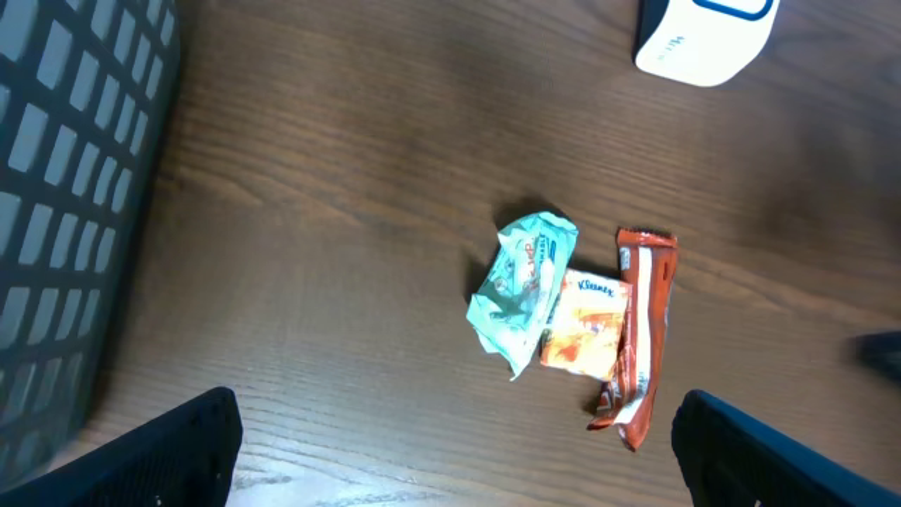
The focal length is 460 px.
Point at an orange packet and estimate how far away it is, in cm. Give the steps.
Position in the image: (649, 248)
Opposite edges: (619, 435), (649, 232)
Span in the image = √((649 - 619)² + (435 - 232)²) = 205 px
Real span ≈ 15.8 cm
Depth = focal length × real span / span in the image = 460 × 15.8 / 205 = 35.5 cm
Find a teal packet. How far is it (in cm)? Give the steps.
Position in the image: (511, 303)
Opposite edges: (491, 353), (549, 213)
Span in the image = √((549 - 491)² + (353 - 213)²) = 152 px
Real span ≈ 10.7 cm
Depth = focal length × real span / span in the image = 460 × 10.7 / 152 = 32.4 cm
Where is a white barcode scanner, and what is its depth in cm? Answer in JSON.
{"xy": [701, 37], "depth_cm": 34.5}
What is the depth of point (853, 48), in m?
0.44
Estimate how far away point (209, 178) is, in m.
0.33
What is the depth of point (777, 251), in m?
0.40
